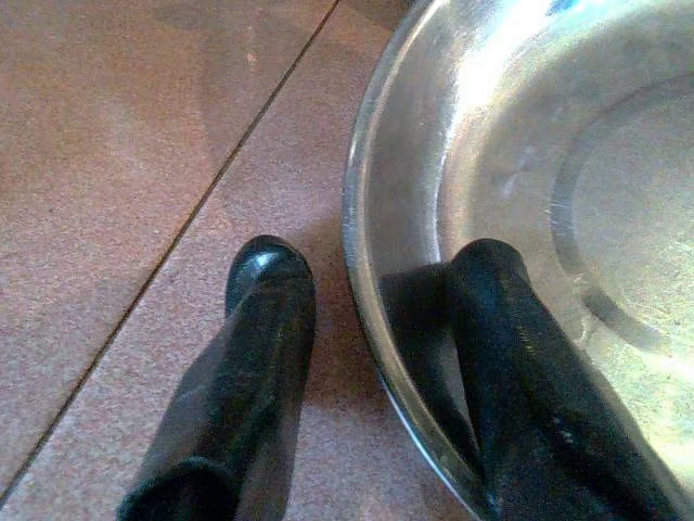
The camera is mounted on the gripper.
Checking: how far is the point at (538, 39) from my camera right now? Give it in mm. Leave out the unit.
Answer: 125
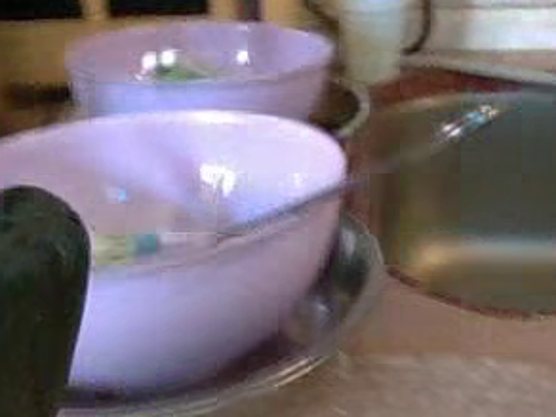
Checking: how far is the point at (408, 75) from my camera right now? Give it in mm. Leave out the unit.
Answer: 585
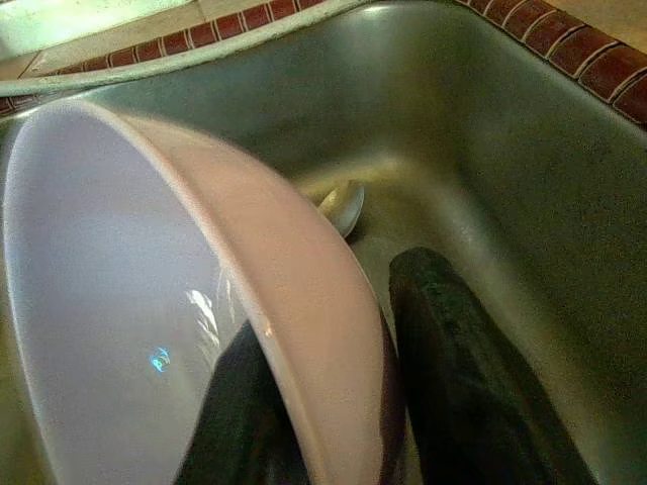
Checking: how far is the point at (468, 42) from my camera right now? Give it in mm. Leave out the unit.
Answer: 229
